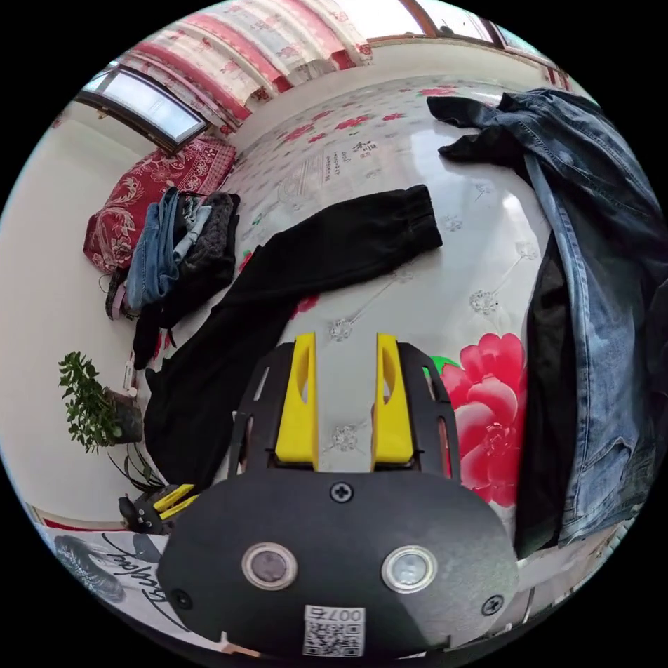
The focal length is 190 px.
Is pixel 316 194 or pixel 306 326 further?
pixel 316 194

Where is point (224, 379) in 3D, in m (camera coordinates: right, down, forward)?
(-0.255, 0.106, 0.408)

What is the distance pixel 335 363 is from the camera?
12.33 inches

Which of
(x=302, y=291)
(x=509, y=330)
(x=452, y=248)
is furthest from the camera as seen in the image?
(x=302, y=291)

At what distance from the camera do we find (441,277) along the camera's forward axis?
0.270m

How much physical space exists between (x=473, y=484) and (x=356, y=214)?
0.483 metres

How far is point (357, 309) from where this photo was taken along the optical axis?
0.323 meters

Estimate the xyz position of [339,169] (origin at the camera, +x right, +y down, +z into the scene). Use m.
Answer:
(0.018, -0.506, 0.481)

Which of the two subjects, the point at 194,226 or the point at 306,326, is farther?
the point at 194,226

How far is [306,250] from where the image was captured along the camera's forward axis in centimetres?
37.7

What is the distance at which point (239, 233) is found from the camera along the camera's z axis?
0.629 m

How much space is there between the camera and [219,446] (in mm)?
354

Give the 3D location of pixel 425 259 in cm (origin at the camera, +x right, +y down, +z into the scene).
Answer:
(15.1, -12.2, 29.0)

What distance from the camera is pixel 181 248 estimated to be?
0.455 meters

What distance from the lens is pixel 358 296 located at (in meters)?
0.329

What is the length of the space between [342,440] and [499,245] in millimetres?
403

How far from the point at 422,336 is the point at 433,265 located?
12.0cm

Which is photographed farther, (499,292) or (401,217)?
(401,217)

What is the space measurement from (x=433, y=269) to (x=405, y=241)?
6.6cm

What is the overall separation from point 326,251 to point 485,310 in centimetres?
29.3

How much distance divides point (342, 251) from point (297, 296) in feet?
0.405

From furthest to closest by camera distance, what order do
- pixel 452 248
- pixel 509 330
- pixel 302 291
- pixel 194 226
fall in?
pixel 194 226 > pixel 302 291 > pixel 452 248 > pixel 509 330

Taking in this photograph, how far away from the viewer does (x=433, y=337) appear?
0.254m
